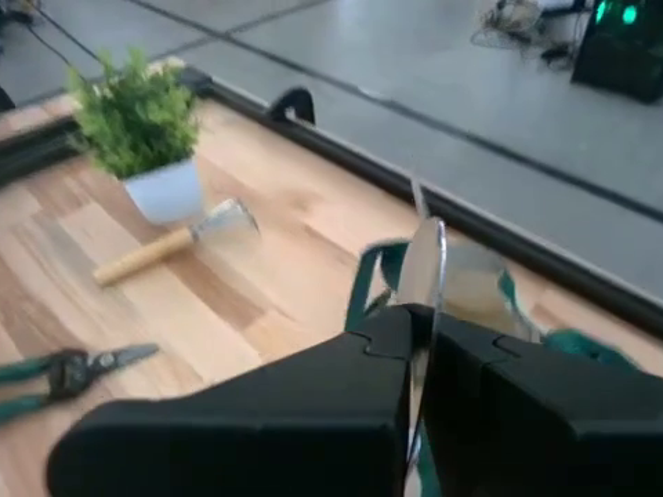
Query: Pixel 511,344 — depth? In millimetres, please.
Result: Approx. 75 mm.
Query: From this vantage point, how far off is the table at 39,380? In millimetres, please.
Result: Approx. 366 mm.
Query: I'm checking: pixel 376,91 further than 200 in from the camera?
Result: No.
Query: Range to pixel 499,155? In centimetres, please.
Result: Approx. 203.9 cm.
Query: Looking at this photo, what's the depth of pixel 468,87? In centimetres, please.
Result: Approx. 253.3 cm.
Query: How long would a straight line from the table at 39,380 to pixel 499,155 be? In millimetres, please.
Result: Approx. 2026 mm.
